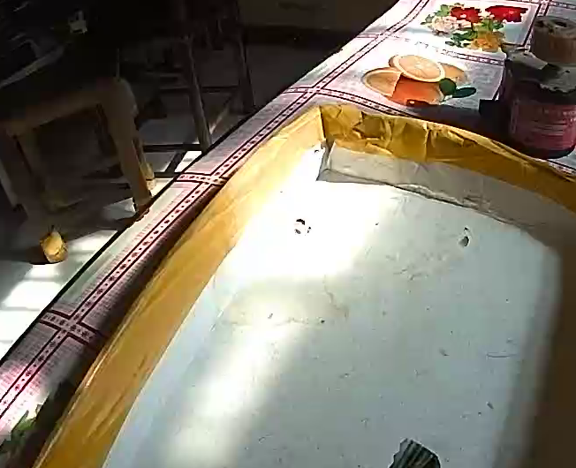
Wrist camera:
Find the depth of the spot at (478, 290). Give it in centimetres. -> About 25.1 cm.
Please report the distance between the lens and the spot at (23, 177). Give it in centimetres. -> About 147.1 cm.
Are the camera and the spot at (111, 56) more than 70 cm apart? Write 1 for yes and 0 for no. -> 1
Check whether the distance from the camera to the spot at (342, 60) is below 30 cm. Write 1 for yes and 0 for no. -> 0
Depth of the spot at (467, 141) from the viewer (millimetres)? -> About 277 mm.
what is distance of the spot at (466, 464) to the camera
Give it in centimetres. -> About 18.7 cm.
